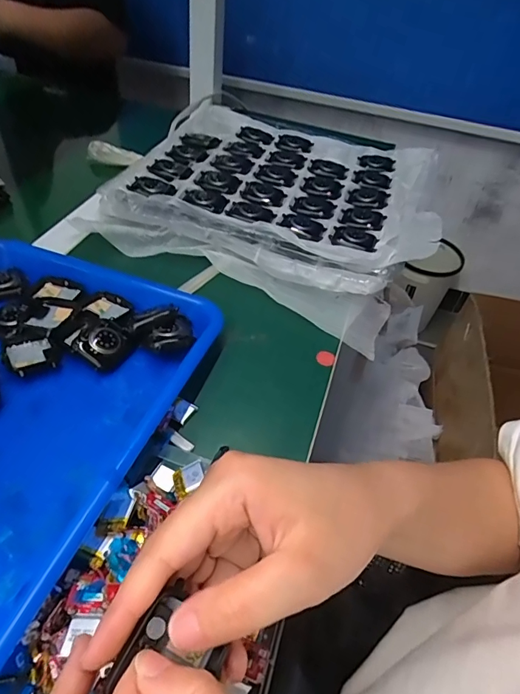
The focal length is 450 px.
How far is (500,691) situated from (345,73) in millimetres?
889

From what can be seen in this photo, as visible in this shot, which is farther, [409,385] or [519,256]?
[519,256]

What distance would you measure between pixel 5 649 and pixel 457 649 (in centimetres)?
22.0

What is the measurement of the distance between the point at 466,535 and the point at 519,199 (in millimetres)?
967

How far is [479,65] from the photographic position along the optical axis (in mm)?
512

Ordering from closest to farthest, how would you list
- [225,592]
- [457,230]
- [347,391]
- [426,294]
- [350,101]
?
[225,592] → [347,391] → [350,101] → [457,230] → [426,294]

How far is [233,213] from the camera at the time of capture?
44.8cm

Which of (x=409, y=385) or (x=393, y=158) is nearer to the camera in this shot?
(x=393, y=158)

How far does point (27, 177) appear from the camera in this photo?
0.914 m

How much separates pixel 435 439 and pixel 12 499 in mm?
716

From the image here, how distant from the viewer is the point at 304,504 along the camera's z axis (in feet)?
0.599

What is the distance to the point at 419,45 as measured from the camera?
0.507 meters

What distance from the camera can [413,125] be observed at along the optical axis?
915mm

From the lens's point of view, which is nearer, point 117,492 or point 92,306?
point 117,492

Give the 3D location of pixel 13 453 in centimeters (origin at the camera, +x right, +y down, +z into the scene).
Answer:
(-15.7, 6.7, 28.5)

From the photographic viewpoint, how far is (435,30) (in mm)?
460

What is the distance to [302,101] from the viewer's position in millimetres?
948

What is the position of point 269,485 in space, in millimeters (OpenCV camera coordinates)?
(4, 56, 182)

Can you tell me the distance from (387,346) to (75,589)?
818mm

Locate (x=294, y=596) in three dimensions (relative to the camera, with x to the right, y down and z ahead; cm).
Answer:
(1.3, 9.1, 16.3)

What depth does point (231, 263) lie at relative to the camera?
0.456 meters

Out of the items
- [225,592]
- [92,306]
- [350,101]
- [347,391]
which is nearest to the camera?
[225,592]
